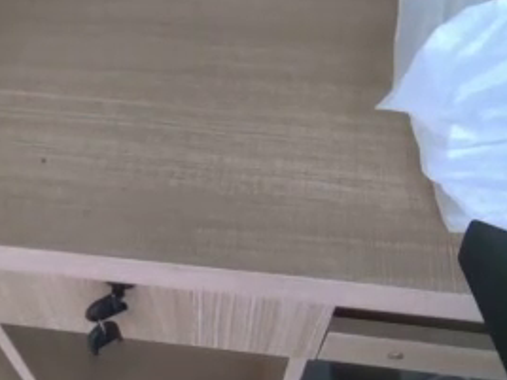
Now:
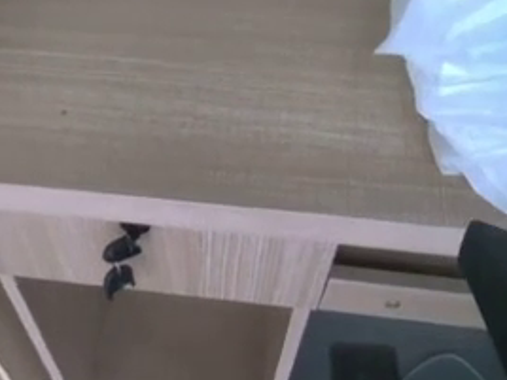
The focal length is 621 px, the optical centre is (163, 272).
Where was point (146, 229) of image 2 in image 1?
[133, 287]
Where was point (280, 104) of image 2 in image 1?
[275, 152]
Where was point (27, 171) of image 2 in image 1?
[3, 228]
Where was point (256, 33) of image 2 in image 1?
[250, 70]
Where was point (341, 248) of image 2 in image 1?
[339, 309]
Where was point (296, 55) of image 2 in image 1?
[292, 95]
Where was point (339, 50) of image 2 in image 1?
[339, 88]
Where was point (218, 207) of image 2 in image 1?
[207, 269]
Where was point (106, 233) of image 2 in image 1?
[91, 290]
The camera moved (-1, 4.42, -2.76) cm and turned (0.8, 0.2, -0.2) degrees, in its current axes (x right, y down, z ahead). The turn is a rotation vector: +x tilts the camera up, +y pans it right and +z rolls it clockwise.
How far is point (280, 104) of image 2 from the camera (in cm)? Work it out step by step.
In image 1: (275, 152)
Lens distortion: small
With the camera's turn undone = (275, 152) rotated by (-0.8, -0.2, 0.2) degrees = (273, 161)
Disparity in y = 161 − 104 = 57 px
Pixels from centre = 161 − 272 = -111 px
Depth = (focal length × move down − pixels from centre × move ahead) ÷ disparity = (621 × 4.42 − (-111) × (-2.76)) ÷ 57 = (2744.82 − 306.36) ÷ 57 = 2438.46 ÷ 57 = 42.8 cm
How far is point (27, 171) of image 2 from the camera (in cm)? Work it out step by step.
In image 1: (3, 228)
Lens distortion: small
With the camera's turn undone = (3, 228) rotated by (-0.8, -0.2, 0.2) degrees = (1, 236)
Disparity in y = 236 − 171 = 65 px
Pixels from centre = 236 − 272 = -36 px
Depth = (focal length × move down − pixels from centre × move ahead) ÷ disparity = (621 × 4.42 − (-36) × (-2.76)) ÷ 65 = (2744.82 − 99.36) ÷ 65 = 2645.46 ÷ 65 = 40.7 cm
